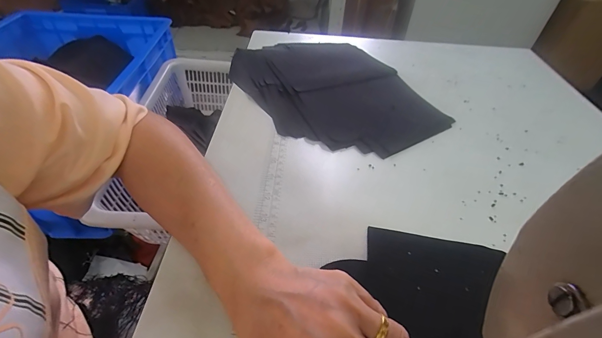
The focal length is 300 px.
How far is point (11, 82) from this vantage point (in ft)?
0.64

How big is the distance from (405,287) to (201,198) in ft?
0.56

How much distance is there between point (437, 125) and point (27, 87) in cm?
39.7

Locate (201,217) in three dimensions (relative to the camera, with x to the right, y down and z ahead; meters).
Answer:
(-0.071, 0.034, 0.214)

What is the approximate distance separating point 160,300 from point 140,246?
0.74 meters

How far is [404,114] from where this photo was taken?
0.38m

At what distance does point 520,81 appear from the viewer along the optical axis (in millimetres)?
489

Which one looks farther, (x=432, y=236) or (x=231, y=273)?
(x=432, y=236)

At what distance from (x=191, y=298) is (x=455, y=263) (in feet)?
0.69

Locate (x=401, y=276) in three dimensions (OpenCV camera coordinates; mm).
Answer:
(80, 86, 238)

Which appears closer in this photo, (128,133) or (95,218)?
(128,133)

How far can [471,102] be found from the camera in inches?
16.74

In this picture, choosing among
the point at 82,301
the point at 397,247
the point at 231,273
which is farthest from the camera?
the point at 82,301

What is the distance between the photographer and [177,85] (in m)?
0.71

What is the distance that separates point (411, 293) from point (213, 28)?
79.80 inches

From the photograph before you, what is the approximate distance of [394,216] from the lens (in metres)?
0.27

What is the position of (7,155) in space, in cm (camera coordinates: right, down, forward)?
(-19.3, -0.9, 19.6)

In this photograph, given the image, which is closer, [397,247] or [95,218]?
[397,247]

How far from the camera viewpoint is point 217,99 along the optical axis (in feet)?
2.47

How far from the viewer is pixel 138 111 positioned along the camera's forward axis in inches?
10.79

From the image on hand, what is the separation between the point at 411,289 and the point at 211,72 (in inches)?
25.65

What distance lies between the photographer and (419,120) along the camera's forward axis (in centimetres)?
37.9

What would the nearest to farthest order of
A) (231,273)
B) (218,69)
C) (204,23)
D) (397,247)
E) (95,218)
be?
1. (231,273)
2. (397,247)
3. (95,218)
4. (218,69)
5. (204,23)
